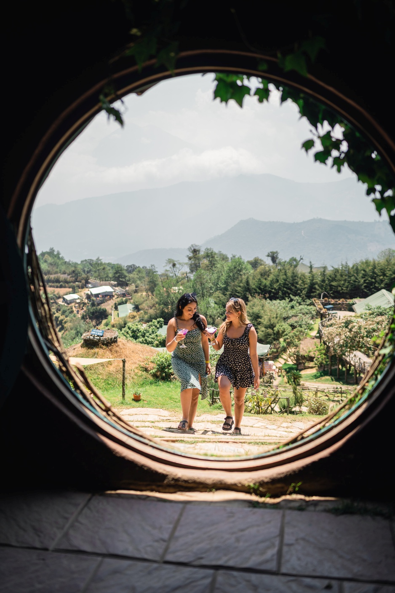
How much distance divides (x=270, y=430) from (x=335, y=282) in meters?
46.9

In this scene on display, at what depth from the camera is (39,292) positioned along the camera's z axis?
2.13 m

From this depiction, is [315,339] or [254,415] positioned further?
[315,339]

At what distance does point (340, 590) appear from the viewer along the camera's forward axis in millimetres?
1438

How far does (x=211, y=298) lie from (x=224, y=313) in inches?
221

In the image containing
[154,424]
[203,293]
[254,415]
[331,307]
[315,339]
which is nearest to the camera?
[154,424]

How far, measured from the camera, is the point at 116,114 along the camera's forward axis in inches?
72.2

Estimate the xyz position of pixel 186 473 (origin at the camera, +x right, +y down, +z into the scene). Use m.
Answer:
(-0.05, 0.84, 2.09)

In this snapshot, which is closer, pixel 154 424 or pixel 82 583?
pixel 82 583

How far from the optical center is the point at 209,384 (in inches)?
461

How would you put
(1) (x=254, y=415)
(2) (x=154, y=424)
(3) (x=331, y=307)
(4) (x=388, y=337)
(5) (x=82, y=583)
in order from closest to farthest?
1. (5) (x=82, y=583)
2. (4) (x=388, y=337)
3. (2) (x=154, y=424)
4. (1) (x=254, y=415)
5. (3) (x=331, y=307)

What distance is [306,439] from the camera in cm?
214

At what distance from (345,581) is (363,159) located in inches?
75.3

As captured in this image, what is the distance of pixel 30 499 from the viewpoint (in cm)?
196

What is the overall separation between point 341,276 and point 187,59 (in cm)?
5081

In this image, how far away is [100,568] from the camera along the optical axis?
1.57 metres

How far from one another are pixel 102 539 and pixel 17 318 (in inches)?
36.2

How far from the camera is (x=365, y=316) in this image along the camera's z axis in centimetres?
2205

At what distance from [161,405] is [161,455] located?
21.1 feet

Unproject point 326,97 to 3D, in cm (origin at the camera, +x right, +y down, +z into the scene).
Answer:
(54, -83, 183)

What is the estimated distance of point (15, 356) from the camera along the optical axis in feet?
5.48

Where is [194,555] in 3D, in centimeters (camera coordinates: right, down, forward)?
(-1, 96, 162)

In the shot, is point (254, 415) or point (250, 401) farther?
point (250, 401)
